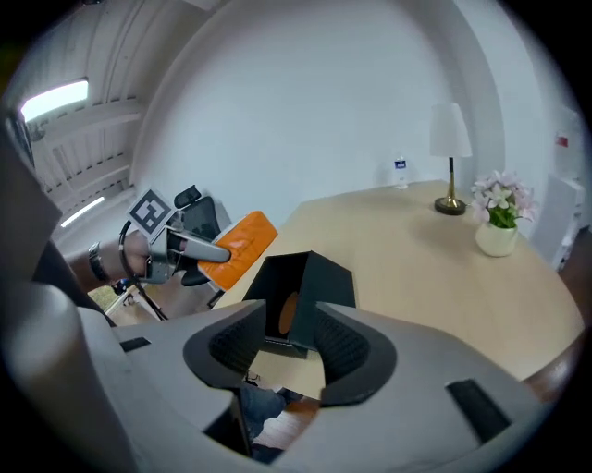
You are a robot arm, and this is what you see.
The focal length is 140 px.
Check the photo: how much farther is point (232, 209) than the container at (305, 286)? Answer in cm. 105.3
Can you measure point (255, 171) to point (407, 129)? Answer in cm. 106.4
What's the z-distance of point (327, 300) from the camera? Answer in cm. 23.5
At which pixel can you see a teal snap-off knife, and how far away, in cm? No teal snap-off knife in this image
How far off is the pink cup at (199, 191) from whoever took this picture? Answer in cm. Pink cup not found
